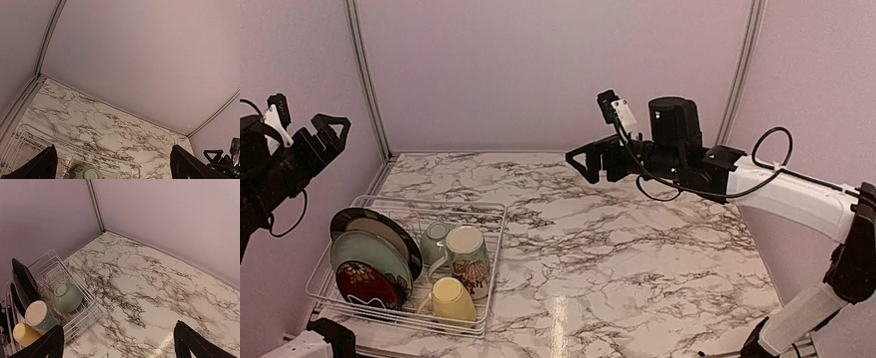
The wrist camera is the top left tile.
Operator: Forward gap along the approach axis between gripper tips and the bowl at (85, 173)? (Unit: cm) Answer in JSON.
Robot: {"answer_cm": 13.4}
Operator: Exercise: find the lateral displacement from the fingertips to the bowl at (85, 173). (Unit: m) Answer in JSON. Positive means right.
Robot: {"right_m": -0.077}
